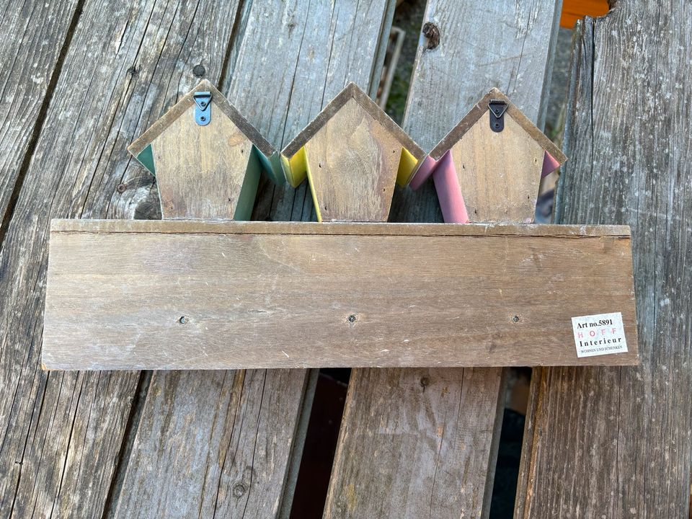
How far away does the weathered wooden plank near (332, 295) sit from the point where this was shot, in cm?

roughly 55.4 cm

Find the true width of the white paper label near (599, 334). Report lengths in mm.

roughly 38 mm

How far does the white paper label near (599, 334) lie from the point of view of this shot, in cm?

roughly 56.0 cm

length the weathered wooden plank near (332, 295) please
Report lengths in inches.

roughly 17.4 in

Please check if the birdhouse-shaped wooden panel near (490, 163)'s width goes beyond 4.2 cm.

yes

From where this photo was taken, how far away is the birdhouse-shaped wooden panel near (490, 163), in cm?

roughly 57.3 cm

